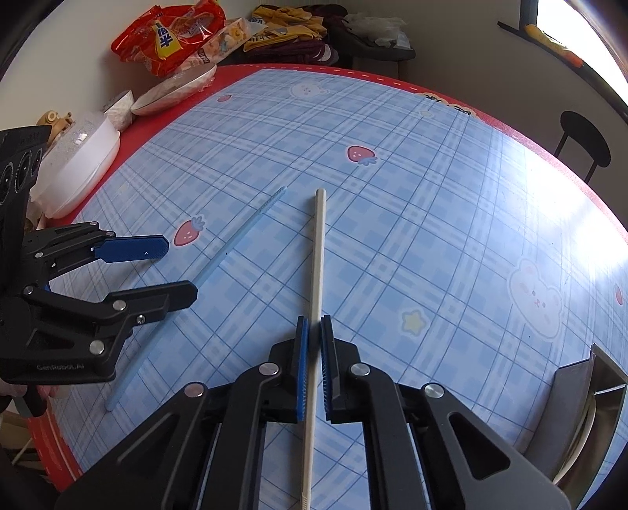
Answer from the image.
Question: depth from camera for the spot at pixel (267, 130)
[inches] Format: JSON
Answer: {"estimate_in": 9.1}

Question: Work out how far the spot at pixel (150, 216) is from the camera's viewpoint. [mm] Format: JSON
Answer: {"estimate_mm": 192}

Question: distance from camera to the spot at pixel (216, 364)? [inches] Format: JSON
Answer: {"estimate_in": 5.0}

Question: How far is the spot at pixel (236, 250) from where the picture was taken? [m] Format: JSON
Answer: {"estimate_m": 0.162}

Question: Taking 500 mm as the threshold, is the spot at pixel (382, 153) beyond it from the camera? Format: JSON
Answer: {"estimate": false}

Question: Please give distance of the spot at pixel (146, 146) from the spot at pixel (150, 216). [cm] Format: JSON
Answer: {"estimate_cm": 18.2}

